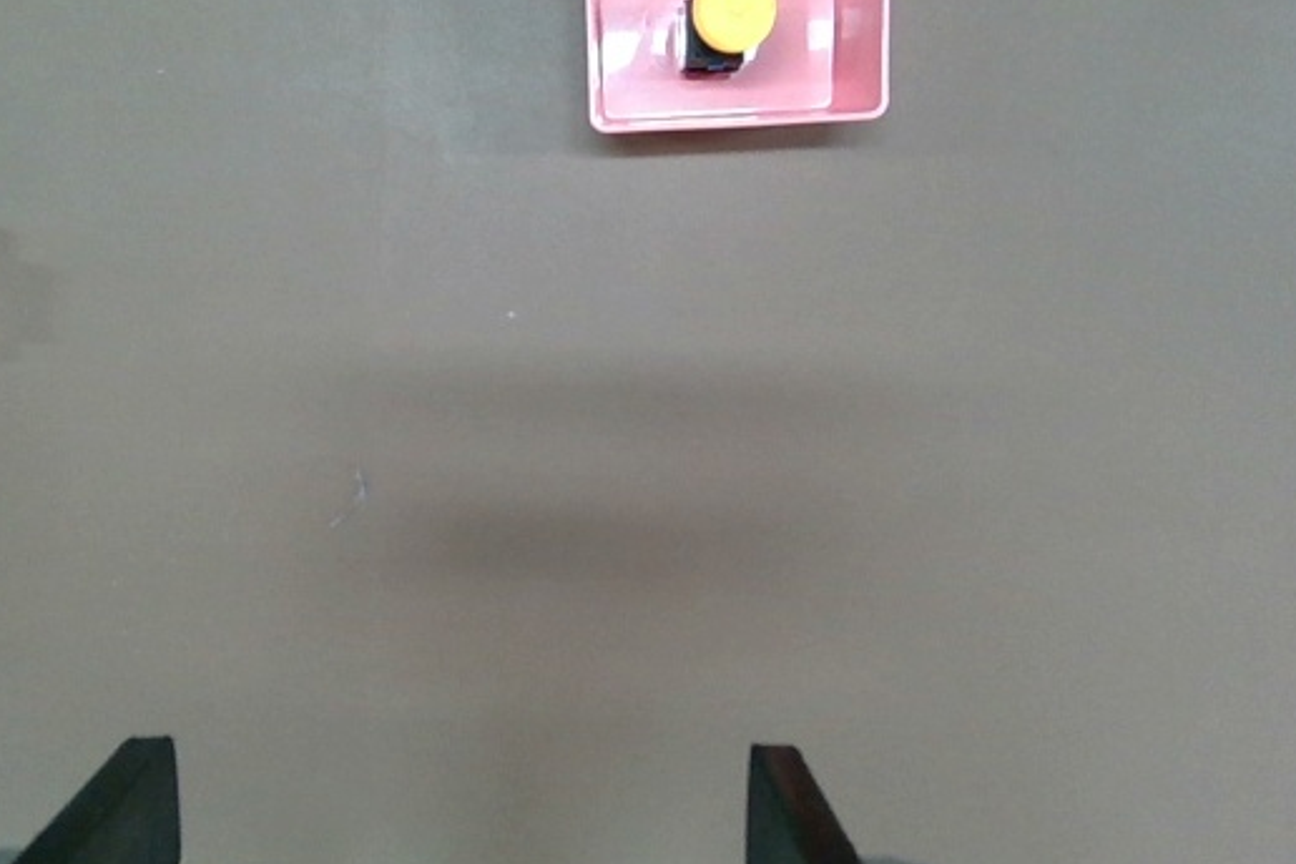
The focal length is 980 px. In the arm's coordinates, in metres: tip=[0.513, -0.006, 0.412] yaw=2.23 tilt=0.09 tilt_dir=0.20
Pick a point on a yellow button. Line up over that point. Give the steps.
Yellow button: pixel (734, 3)
Going straight down, the gripper lands at: (540, 376)
Error right in the picture ~ 0.094 m
Error up in the picture ~ 0.189 m
Picture right, in the arm's axes = (cos(yaw), sin(yaw)) = (cos(2.23), sin(2.23)) = (-0.612, 0.790)
Picture up, in the arm's axes = (-sin(yaw), cos(yaw)) = (-0.790, -0.612)
Move = error right * picture right + error up * picture up = 0.094 * (-0.612, 0.790) + 0.189 * (-0.790, -0.612) = (-0.207, -0.041) m
New position = tip + move = (0.513, -0.006) + (-0.207, -0.041) = (0.306, -0.047) m
Length of the move = sqrt((-0.207)**2 + (-0.041)**2) = 0.211 m
Lined up already (within 0.02 m)? 0.211 >= 0.02, so no
